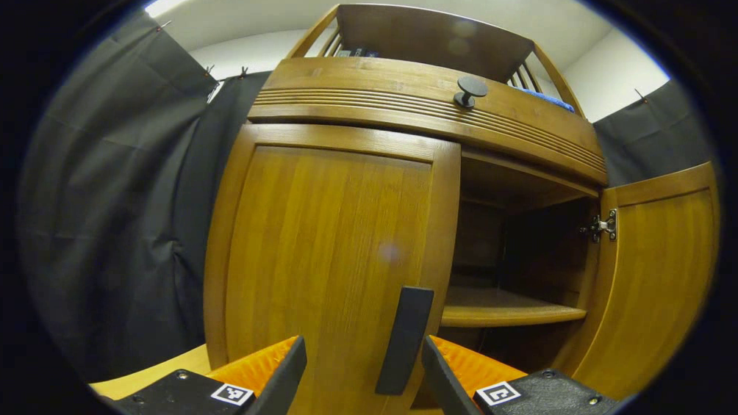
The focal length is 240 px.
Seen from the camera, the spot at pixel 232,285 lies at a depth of 20.8cm.
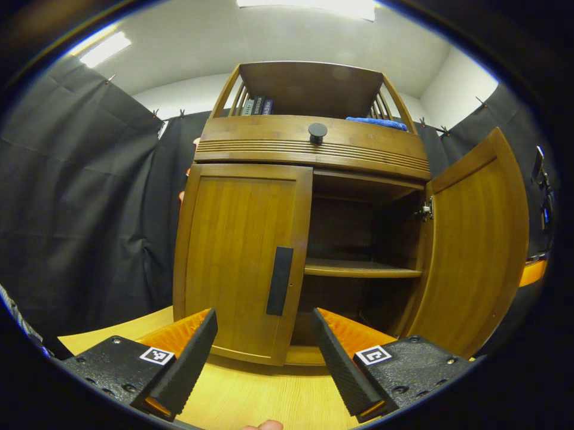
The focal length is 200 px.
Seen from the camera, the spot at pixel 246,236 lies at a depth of 34.2cm.
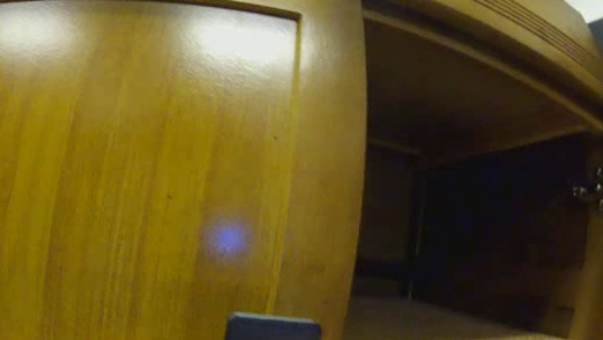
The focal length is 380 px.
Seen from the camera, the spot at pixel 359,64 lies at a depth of 15.8cm.
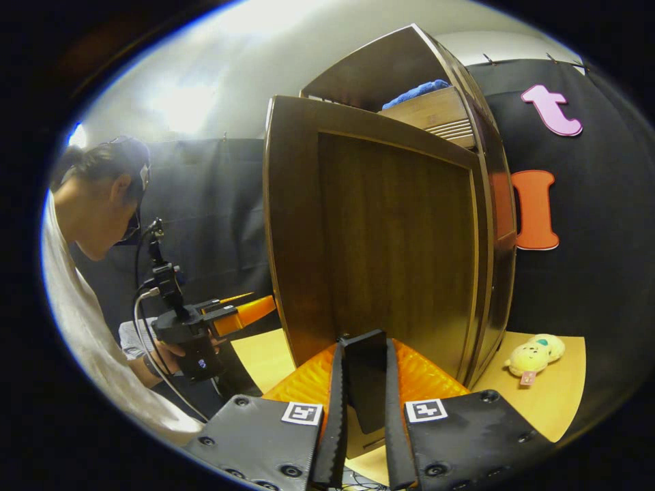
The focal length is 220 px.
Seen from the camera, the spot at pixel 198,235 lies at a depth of 135.6cm.
